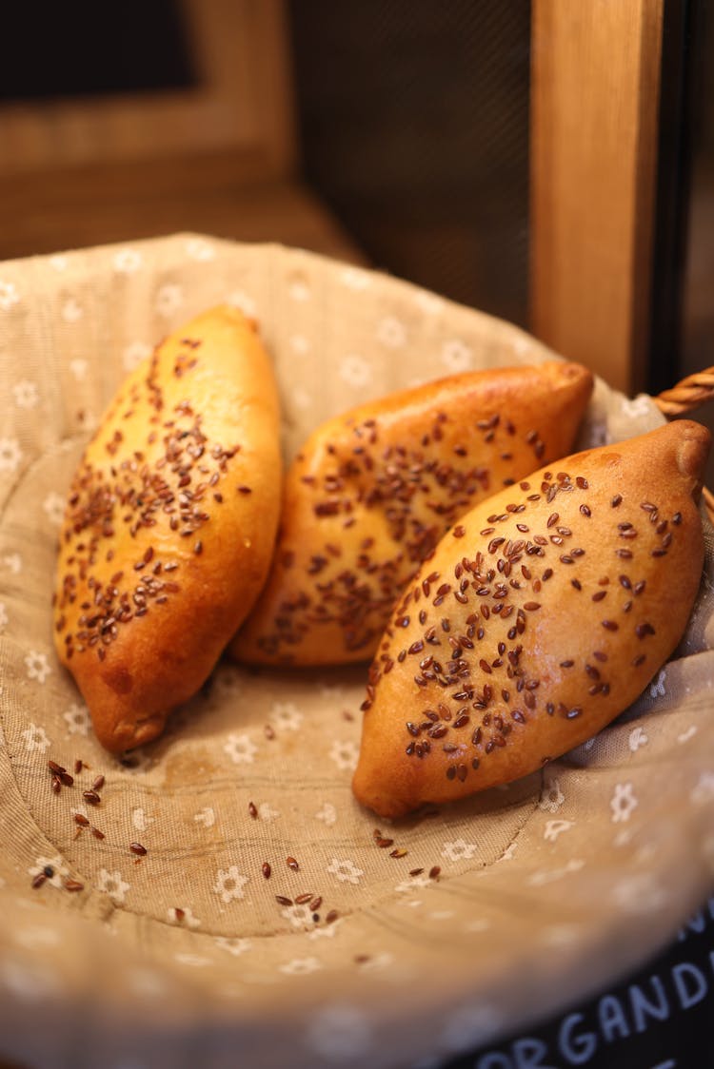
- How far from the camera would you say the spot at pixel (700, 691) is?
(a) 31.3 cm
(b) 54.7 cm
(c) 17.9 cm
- (a) 31.3 cm
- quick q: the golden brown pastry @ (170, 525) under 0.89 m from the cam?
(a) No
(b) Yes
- (b) Yes
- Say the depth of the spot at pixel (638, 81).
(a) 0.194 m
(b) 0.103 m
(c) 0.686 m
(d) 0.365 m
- (d) 0.365 m
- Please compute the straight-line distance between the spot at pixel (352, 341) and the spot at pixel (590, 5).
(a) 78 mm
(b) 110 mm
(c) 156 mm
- (b) 110 mm
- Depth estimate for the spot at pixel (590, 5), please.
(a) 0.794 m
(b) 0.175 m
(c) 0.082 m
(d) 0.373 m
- (d) 0.373 m
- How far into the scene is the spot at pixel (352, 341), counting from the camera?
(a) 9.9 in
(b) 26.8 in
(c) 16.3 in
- (c) 16.3 in
